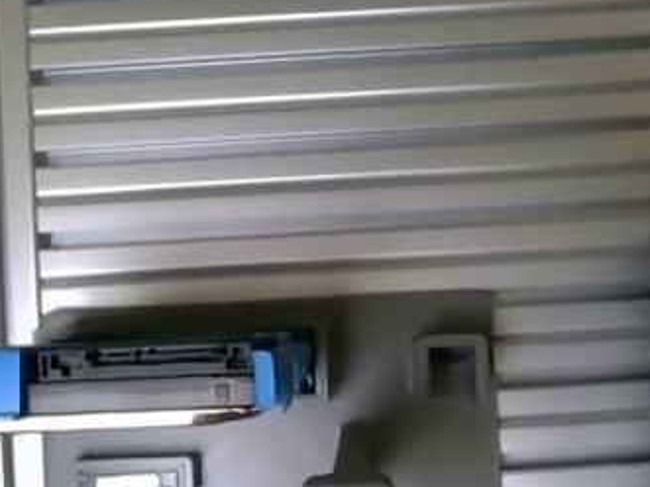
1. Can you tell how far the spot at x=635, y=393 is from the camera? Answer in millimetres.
354 mm.
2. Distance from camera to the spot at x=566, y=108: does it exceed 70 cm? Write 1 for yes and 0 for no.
0
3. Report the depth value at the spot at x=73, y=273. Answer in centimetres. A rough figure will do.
38 cm, roughly.
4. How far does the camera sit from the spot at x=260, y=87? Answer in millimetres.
I'd say 384 mm.
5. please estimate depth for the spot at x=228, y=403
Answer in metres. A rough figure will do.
About 0.22 m.
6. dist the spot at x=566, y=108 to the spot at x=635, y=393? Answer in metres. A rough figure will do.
0.14 m
